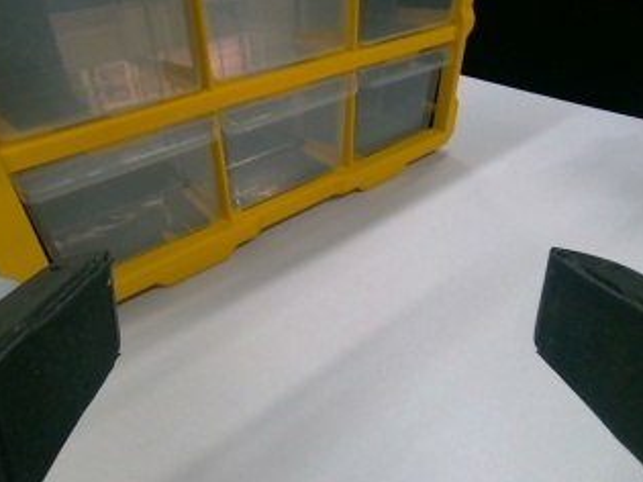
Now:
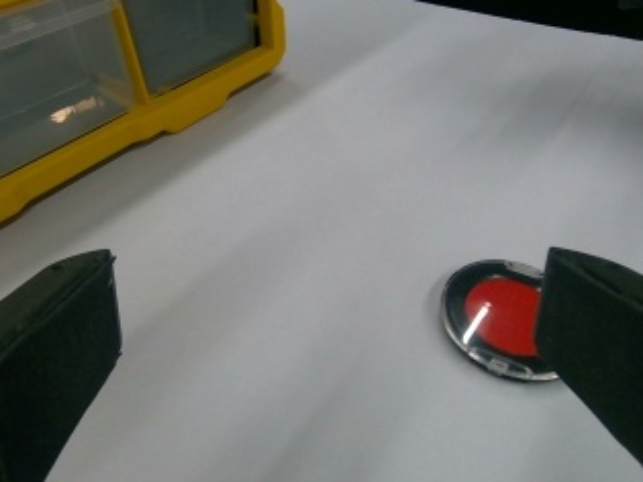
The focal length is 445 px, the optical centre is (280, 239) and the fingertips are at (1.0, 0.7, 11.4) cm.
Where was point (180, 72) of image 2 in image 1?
[371, 144]
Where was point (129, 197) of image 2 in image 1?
[333, 237]
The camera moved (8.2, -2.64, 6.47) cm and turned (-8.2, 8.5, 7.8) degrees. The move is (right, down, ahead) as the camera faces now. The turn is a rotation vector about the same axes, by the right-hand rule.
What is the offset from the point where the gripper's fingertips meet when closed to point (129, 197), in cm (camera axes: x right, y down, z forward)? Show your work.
Same point in image 1: (333, 237)
Lens distortion: small
Without the rotation = (333, 237) rotated by (8.2, -8.5, -7.8) degrees = (262, 170)
Shift in x = 262 - 129 = 133 px
Pixels from centre = 262 - 280 = -18 px
Depth = (focal length * move right - pixels from centre * move ahead) / shift = (445 * 8.2 - (-18) * 6.47) / 133 = (3649 - (-116.46)) / 133 = 3765.46 / 133 = 28.3 cm
Right of the camera = (x - centre x) * depth / focal length = (129 - 280) * 28.3 / 445 = -9.6 cm
Down from the camera = (y - centre y) * depth / focal length = (197 - 239) * 28.3 / 445 = -2.7 cm
From the fingertips = (right, down, depth) - fingertips = (-9.6, -2.7, 28.3) - (1.0, 0.7, 11.4) = (-10.6, -3.4, 16.9) cm
Is that point where the fingertips would close? no
